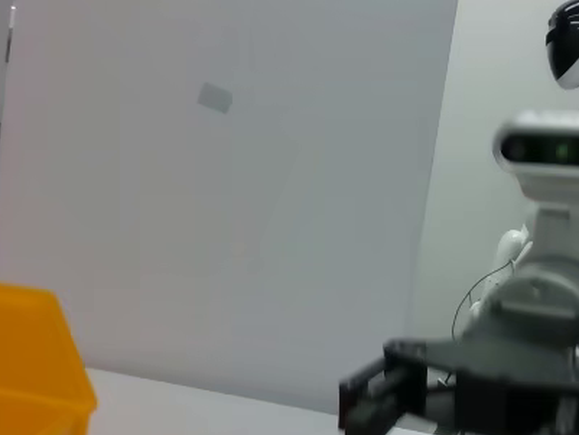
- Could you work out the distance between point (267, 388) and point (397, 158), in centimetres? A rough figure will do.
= 25
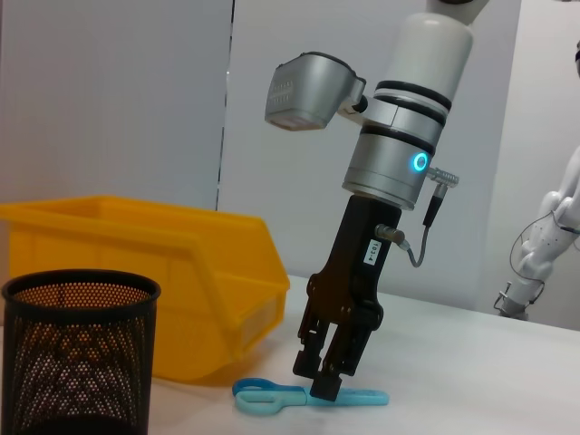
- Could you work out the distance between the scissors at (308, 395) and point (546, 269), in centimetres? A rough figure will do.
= 171
